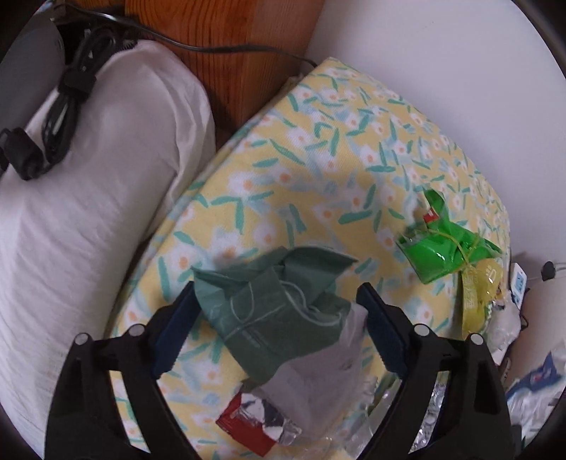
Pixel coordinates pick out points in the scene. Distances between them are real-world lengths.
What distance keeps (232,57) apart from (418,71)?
22.6 cm

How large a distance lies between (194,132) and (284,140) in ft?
0.219

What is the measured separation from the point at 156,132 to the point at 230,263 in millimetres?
97

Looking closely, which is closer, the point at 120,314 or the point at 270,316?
the point at 270,316

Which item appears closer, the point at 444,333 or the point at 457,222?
the point at 444,333

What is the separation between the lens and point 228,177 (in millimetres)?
132

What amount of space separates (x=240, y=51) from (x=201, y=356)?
197 mm

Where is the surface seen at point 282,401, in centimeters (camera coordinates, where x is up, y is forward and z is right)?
(-7.0, 6.8, 0.2)

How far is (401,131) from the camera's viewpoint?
178 millimetres

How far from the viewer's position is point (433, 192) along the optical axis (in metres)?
0.127

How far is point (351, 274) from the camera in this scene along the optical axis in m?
0.135

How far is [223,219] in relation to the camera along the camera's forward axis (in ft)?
0.413

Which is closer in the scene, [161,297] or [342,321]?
[342,321]

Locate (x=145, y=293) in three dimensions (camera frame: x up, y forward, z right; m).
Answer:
(-0.037, 0.107, -0.078)

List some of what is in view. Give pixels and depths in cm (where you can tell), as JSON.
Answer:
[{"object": "white pillow", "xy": [88, 219]}, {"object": "red wrapper", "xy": [247, 425]}, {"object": "crumpled dark green napkin", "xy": [276, 300]}, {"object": "yellow flowered cloth", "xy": [318, 149], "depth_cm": 15.1}, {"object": "yellow-green packet", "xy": [478, 294]}, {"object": "shiny green wrapper", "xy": [441, 247], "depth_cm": 11.3}]

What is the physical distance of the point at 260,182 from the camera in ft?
0.445

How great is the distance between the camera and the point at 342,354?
0.255 feet

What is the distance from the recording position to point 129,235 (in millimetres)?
116
